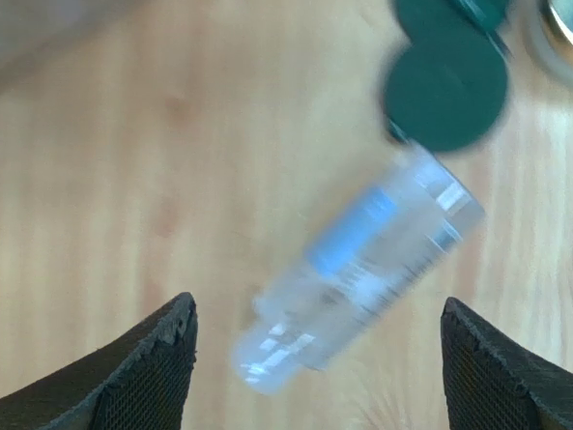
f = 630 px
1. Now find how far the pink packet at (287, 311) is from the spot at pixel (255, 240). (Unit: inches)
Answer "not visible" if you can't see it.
not visible
2. What distance is the tube at (361, 263) from the camera at? (Unit: inches)
Answer "not visible" if you can't see it.
9.4 in
3. Estimate depth: the spot at pixel (72, 202). (Unit: inches)
11.8 in
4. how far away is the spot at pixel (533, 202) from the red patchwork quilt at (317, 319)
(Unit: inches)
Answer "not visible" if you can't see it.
not visible
